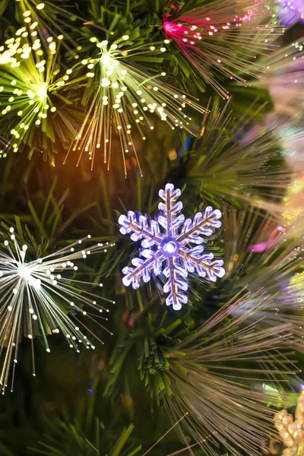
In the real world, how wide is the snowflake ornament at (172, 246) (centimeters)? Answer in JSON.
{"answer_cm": 6.3}
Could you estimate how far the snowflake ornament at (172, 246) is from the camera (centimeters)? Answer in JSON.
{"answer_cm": 35.8}
